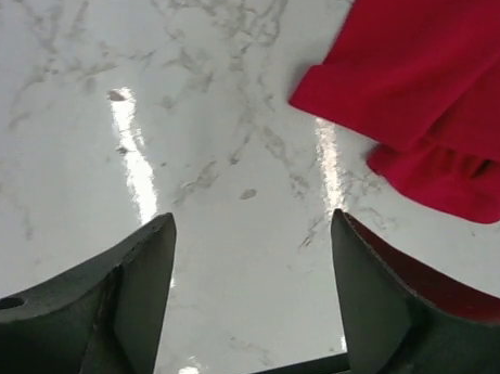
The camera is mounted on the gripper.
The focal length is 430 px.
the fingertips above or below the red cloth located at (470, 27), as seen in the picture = Below
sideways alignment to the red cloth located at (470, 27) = Right: 129 mm
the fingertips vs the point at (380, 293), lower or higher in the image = Higher
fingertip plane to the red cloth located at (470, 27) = 144 mm
